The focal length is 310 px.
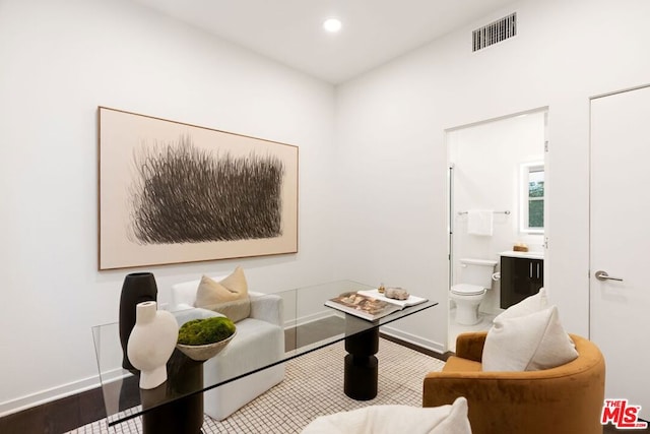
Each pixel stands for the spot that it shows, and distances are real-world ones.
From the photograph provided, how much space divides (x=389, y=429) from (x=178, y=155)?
2.64m

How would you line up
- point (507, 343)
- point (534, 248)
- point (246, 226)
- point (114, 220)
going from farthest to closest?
1. point (534, 248)
2. point (246, 226)
3. point (114, 220)
4. point (507, 343)

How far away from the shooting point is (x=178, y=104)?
2.78 metres

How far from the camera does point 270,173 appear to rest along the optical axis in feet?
11.1

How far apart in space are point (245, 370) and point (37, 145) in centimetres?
212

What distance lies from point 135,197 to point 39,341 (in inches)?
45.7

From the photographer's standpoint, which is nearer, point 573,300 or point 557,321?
point 557,321

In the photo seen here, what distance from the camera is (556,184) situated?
7.56 ft

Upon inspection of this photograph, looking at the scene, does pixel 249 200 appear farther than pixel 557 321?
Yes

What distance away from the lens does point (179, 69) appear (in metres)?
2.78

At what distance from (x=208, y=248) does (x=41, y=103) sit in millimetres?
1583

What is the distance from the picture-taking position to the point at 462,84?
2875mm

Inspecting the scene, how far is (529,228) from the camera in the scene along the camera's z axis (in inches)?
158

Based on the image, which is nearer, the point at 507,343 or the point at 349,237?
the point at 507,343

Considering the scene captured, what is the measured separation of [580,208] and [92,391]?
3.76 m

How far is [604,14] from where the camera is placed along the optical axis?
6.91 ft

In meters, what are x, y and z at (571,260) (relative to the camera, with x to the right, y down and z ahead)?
(1.76, 0.31, 2.25)

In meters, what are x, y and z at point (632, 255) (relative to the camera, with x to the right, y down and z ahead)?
(1.95, 0.25, 2.00)

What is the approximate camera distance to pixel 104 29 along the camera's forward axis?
94.0 inches

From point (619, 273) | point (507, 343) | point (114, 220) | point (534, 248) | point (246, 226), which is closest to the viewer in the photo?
point (507, 343)

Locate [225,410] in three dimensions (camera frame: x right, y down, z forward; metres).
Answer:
(-0.64, 1.25, 2.04)

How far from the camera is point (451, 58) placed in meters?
2.95

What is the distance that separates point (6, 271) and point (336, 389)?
238 cm
